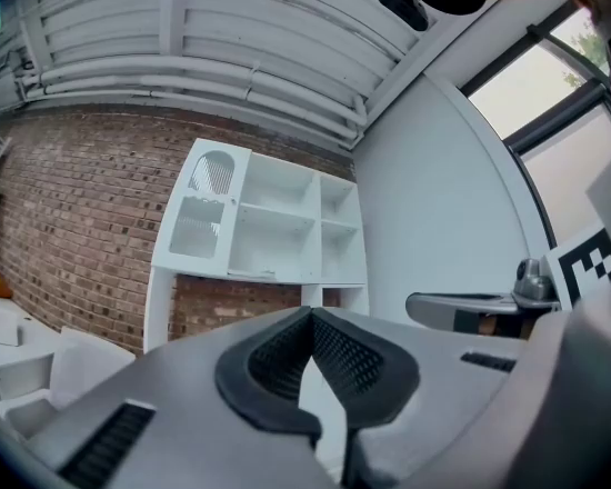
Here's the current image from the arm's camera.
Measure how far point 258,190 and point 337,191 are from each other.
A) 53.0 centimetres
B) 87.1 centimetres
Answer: A
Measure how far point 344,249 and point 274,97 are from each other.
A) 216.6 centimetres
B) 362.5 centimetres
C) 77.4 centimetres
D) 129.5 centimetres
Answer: D
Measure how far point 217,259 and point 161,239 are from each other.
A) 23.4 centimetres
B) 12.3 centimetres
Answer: A
